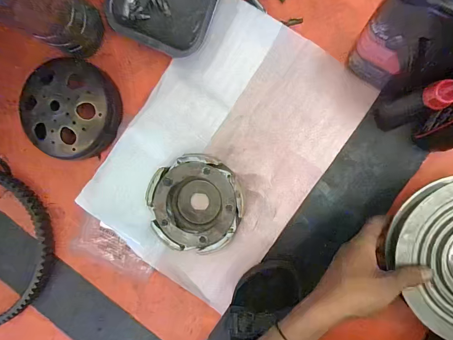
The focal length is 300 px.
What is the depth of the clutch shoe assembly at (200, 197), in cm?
43.6
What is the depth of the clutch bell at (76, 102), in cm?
45.0
